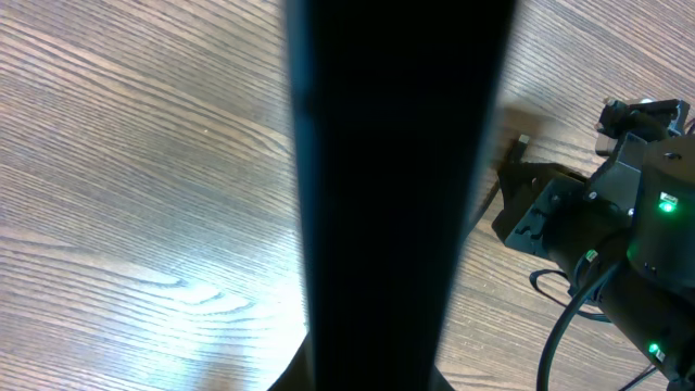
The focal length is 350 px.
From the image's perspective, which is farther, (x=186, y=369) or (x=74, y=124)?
(x=186, y=369)

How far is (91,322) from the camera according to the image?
1.075 feet

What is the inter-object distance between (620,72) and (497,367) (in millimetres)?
343

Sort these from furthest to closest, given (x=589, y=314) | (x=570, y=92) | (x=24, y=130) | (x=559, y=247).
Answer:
(x=589, y=314) > (x=570, y=92) > (x=24, y=130) > (x=559, y=247)

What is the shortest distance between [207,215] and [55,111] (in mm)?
145

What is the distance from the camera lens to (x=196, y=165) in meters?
0.309

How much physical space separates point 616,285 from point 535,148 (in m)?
0.182

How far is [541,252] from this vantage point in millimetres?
268

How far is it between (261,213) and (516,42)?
28.6 centimetres

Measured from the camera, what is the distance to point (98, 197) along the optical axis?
0.303 metres

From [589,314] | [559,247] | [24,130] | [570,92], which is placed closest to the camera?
[559,247]

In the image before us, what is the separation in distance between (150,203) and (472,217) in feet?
1.005

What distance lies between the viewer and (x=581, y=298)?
222 mm

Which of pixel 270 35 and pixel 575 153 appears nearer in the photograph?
pixel 270 35

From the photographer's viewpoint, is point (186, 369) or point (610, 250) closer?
point (610, 250)

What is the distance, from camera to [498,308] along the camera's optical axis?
15.34 inches

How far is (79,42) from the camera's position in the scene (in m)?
0.276

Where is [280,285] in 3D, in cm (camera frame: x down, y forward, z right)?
(8.7, 34.6, -6.7)

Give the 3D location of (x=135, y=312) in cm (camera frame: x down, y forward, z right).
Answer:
(11.0, 33.1, -20.2)

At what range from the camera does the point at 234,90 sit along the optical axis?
0.300 meters

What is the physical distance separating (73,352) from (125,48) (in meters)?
0.284

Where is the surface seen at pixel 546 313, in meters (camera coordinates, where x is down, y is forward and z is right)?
(0.134, 0.400, 0.226)

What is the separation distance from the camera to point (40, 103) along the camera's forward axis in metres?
0.281
